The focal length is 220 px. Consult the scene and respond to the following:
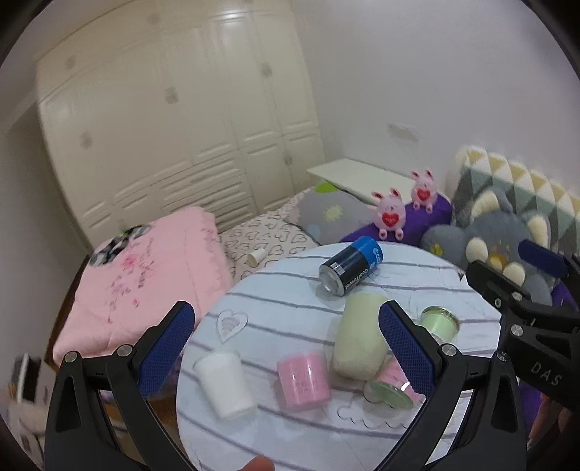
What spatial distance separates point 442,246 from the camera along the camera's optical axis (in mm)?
668

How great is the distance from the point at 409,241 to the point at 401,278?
1.362 feet

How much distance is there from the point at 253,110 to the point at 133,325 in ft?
5.621

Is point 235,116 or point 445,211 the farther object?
point 235,116

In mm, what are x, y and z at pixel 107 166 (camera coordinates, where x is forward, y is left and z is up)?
(1288, 1406, 573)

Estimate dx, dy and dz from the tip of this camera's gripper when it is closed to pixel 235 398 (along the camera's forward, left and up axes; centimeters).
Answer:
(8.5, 6.0, -16.0)

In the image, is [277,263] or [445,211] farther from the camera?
[445,211]

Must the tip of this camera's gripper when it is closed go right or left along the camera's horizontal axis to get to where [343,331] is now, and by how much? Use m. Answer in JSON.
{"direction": "right", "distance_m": 0.075}

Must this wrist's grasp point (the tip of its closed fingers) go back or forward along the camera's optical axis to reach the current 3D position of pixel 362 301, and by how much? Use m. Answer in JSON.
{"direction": "forward", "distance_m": 0.143}

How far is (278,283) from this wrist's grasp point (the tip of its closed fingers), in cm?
30.5

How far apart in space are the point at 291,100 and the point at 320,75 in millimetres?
351

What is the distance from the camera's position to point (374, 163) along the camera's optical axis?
4.936ft

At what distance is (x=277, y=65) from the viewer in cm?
148.1

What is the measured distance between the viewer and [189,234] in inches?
42.88

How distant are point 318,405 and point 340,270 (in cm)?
21.1

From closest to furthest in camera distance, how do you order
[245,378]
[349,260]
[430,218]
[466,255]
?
1. [245,378]
2. [349,260]
3. [466,255]
4. [430,218]

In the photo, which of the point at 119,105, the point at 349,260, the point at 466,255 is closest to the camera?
the point at 349,260

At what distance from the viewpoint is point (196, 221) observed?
1.216 meters

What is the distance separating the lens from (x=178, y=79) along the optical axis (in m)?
1.243

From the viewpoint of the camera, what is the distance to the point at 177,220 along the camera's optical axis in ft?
4.041

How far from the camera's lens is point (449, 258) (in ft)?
2.137

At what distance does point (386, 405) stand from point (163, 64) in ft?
6.855

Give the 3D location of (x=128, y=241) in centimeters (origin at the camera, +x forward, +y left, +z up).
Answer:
(107.8, 91.8, -1.9)

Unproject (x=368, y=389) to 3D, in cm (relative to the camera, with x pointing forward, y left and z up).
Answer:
(22.9, -11.0, -19.9)

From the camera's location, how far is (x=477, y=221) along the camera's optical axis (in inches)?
23.29

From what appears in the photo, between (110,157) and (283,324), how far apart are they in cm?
182.4

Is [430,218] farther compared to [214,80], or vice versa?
[214,80]
